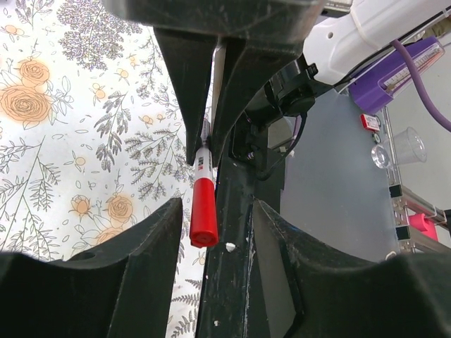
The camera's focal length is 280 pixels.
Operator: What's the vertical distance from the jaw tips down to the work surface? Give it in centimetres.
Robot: 18.1 cm
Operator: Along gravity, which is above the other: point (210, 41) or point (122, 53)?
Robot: Point (210, 41)
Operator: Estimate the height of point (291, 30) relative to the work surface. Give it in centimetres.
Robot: 26.0 cm
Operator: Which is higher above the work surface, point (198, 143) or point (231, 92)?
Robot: Point (231, 92)
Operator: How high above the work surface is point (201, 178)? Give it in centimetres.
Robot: 18.3 cm
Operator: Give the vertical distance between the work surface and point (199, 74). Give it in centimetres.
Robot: 21.6 cm
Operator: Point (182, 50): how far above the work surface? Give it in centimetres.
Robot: 22.7 cm
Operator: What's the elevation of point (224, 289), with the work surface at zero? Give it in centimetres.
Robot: 0.0 cm
